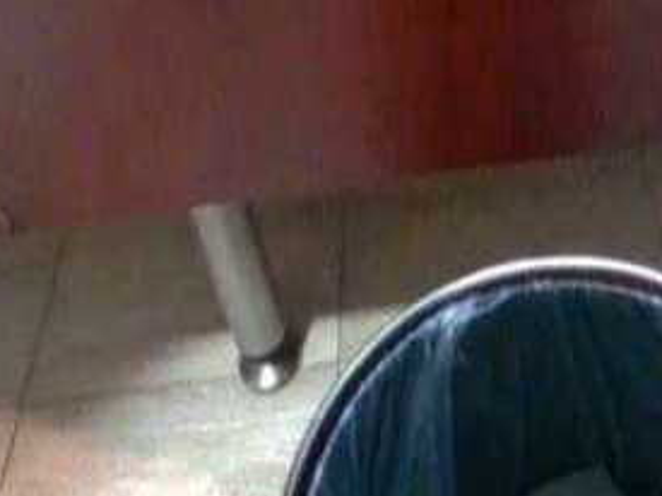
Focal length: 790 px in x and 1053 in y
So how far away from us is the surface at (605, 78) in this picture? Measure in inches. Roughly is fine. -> 19 in
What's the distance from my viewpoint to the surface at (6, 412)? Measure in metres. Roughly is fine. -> 0.76 m
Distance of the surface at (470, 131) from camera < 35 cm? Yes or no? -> no
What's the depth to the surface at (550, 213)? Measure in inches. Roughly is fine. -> 29 in
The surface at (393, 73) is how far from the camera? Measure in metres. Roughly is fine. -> 0.48 m
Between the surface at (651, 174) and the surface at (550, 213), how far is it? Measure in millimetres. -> 105 mm
